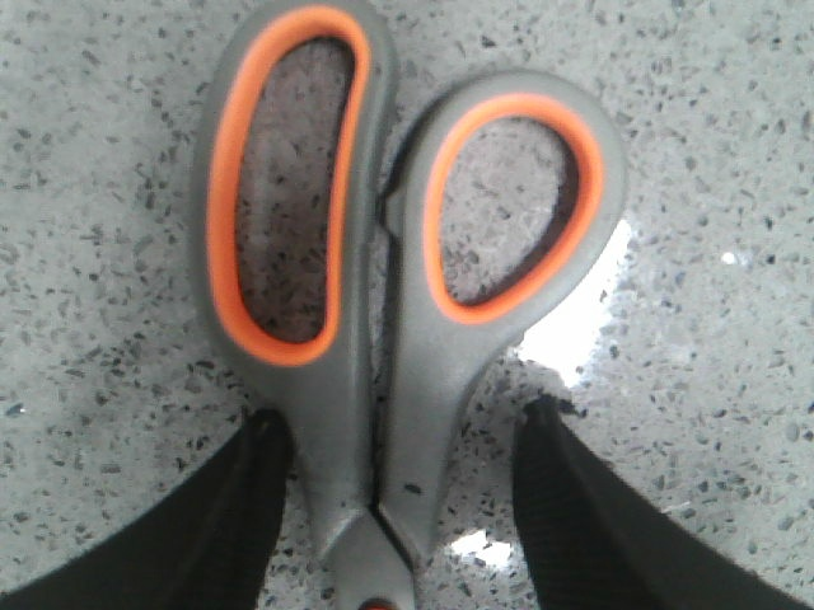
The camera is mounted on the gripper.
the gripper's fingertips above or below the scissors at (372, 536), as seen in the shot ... above
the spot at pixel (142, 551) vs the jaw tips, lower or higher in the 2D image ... lower
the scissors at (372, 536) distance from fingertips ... 1.7 cm
